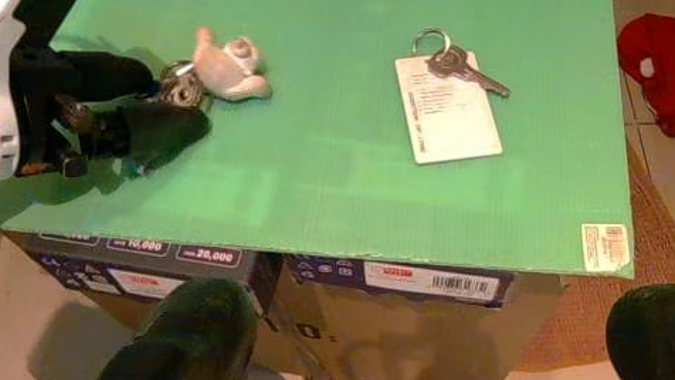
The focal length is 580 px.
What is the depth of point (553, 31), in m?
0.37
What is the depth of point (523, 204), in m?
0.32
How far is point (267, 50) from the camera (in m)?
0.36
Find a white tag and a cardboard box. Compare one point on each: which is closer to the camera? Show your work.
White tag: pixel (447, 109), depth ≈ 34.3 cm
Cardboard box: pixel (400, 341), depth ≈ 57.1 cm
Depths: 34.3 < 57.1
Answer: white tag
